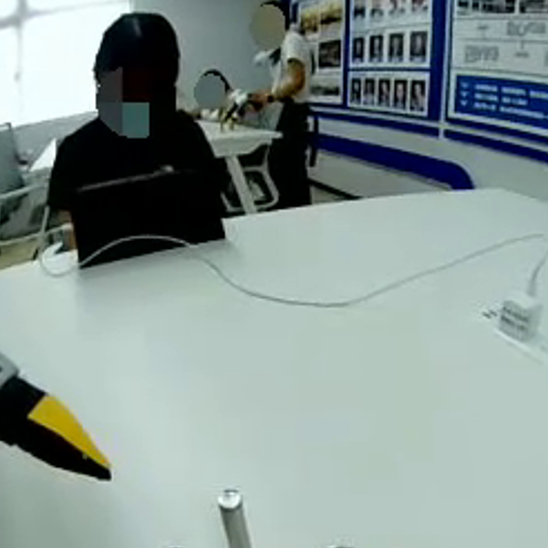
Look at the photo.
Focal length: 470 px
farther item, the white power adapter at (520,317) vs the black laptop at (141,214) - The black laptop
